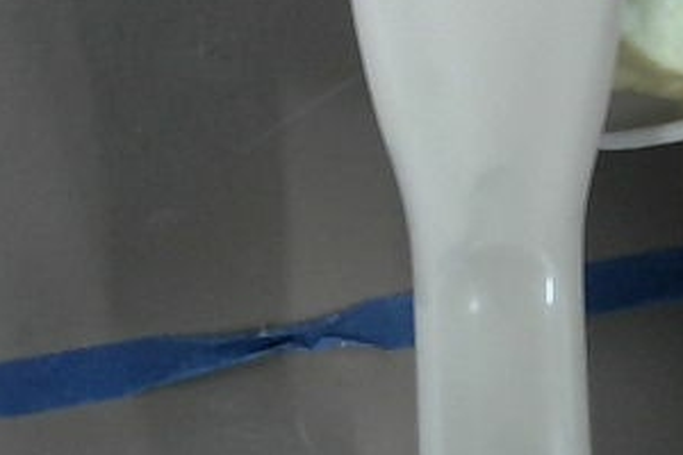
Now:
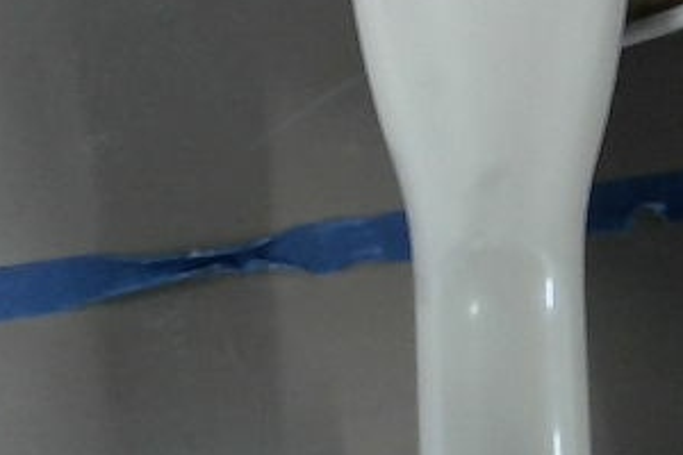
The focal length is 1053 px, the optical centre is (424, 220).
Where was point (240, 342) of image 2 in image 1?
[312, 422]
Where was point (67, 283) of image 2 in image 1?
[132, 366]
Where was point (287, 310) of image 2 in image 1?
[360, 388]
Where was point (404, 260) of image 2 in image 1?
hidden
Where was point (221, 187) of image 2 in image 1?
[289, 263]
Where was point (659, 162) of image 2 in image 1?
out of view
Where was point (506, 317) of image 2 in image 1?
moved
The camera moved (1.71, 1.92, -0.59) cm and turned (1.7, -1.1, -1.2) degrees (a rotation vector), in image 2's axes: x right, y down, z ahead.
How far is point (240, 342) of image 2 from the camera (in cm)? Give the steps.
Match in image 1: (312, 422)
Lens distortion: small
Without the rotation = (312, 422) rotated by (-1.7, 1.1, 1.2) degrees = (327, 452)
Shift in y = 452 - 342 = 110 px
Pixels from centre = 452 - 220 = 232 px
Depth = (focal length * move down - pixels from centre * move ahead) / shift = (1053 * 1.92 - 232 * (-0.59)) / 110 = (2021.76 - (-136.88)) / 110 = 2158.64 / 110 = 19.6 cm
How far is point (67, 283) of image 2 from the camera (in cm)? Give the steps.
Match in image 1: (132, 366)
Lens distortion: small
Without the rotation = (132, 366) rotated by (-1.7, 1.1, 1.2) degrees = (149, 391)
Shift in y = 391 - 283 = 108 px
Pixels from centre = 391 - 220 = 171 px
Depth = (focal length * move down - pixels from centre * move ahead) / shift = (1053 * 1.92 - 171 * (-0.59)) / 108 = (2021.76 - (-100.89)) / 108 = 2122.65 / 108 = 19.7 cm
